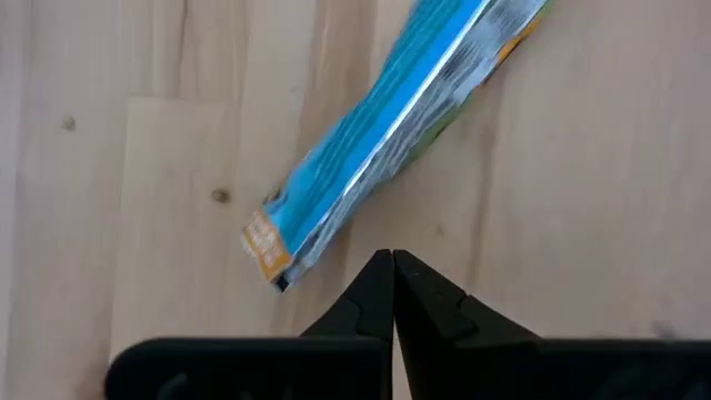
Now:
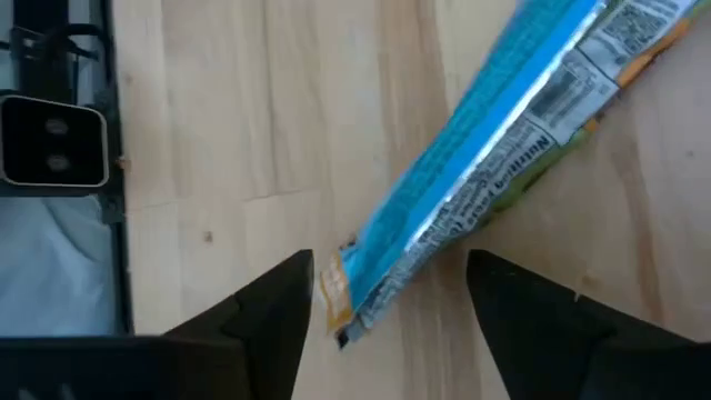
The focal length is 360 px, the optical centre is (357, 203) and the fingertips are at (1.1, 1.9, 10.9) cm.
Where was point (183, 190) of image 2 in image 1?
[38, 60]
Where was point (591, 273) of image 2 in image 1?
[445, 224]
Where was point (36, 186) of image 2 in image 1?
out of view
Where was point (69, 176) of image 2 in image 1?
out of view
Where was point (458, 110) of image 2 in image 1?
[388, 66]
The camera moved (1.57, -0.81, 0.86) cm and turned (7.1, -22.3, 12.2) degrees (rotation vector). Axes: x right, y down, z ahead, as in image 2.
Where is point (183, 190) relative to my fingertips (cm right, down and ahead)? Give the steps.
Match in image 1: (38, 60)
Lens distortion: small
Without the rotation = (38, 60) rotated by (-7.1, 22.3, -12.2) degrees = (223, 174)
Disparity in x = 223 - 183 = 40 px
Pixels from centre = 223 - 357 = -134 px
Depth = (focal length × move right - pixels from centre × move ahead) / disparity = (360 × 1.57 - (-134) × 0.86) / 40 = (565.2 - (-115.24)) / 40 = 680.44 / 40 = 17.0 cm
Right of the camera = (x - centre x) × depth / focal length = (183 - 357) × 17.0 / 360 = -8.2 cm
Down from the camera = (y - centre y) × depth / focal length = (190 - 203) × 17.0 / 360 = -0.6 cm
From the fingertips = (right, down, depth) - fingertips = (-8.2, -0.6, 17.0) - (1.1, 1.9, 10.9) = (-9.3, -2.5, 6.1) cm
Is that point where the fingertips would close? no
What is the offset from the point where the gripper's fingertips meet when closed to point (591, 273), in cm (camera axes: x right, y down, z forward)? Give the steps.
Match in image 1: (445, 224)
Lens distortion: small
Without the rotation = (445, 224) rotated by (-7.1, 22.3, -12.2) degrees = (629, 238)
Disparity in x = 629 - 591 = 38 px
Pixels from centre = 629 - 357 = 272 px
Depth = (focal length × move right - pixels from centre × move ahead) / disparity = (360 × 1.57 - 272 × 0.86) / 38 = (565.2 - 233.92) / 38 = 331.28 / 38 = 8.7 cm
Right of the camera = (x - centre x) × depth / focal length = (591 - 357) × 8.7 / 360 = 5.7 cm
Down from the camera = (y - centre y) × depth / focal length = (273 - 203) × 8.7 / 360 = 1.7 cm
From the fingertips = (right, down, depth) - fingertips = (5.7, 1.7, 8.7) - (1.1, 1.9, 10.9) = (4.6, -0.2, -2.2) cm
Is that point where the fingertips would close? maybe
